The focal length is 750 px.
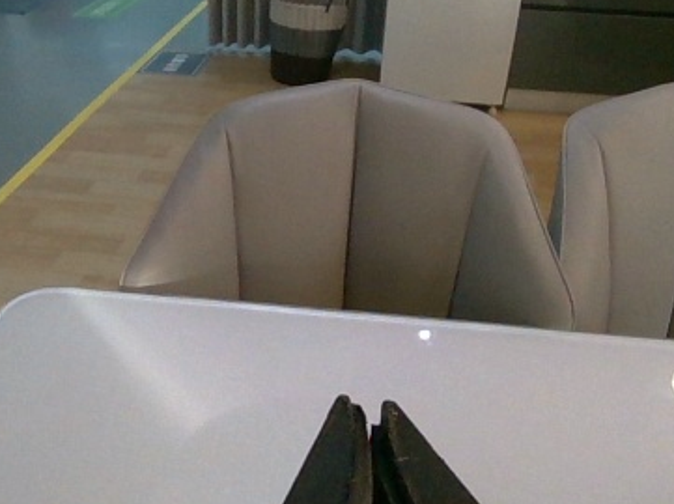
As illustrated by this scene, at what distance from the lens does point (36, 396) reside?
625 mm

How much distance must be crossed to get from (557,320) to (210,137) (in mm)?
416

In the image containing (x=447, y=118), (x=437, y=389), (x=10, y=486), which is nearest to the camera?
(x=10, y=486)

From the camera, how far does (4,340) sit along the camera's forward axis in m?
0.691

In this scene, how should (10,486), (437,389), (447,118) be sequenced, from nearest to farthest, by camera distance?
(10,486)
(437,389)
(447,118)

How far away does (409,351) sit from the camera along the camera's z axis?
2.356 feet

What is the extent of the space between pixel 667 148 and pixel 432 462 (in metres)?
0.889

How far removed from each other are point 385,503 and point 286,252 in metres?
0.767

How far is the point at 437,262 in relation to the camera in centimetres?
83.6

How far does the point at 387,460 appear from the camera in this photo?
0.277ft

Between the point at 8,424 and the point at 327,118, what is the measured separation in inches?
17.71

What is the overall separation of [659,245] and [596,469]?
389 mm

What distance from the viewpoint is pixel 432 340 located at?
2.411 feet

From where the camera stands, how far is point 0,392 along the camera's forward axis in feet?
2.055

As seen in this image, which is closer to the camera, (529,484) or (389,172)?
(529,484)

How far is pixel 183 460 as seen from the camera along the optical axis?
574 mm

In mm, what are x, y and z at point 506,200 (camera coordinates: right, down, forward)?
(177, -53, 791)

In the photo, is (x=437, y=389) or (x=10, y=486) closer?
(x=10, y=486)

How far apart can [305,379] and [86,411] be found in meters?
0.191

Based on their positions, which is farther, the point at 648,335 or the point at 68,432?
the point at 648,335

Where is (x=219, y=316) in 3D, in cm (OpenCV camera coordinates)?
(-12.0, 6.5, 75.1)

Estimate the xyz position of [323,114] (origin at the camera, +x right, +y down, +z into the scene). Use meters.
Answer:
(-0.015, -0.150, 0.821)

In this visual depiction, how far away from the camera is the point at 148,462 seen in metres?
0.570
